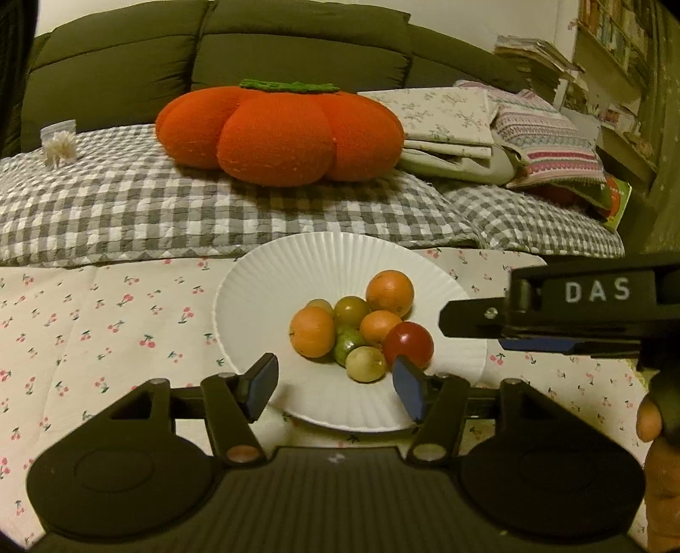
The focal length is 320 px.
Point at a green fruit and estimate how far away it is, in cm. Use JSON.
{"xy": [348, 340], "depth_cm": 22.6}
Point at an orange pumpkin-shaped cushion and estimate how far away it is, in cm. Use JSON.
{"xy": [267, 139], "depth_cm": 29.4}
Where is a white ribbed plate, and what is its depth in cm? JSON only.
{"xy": [258, 298], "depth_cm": 25.0}
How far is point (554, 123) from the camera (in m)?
0.542
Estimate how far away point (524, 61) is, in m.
0.812
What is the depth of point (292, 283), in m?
0.280
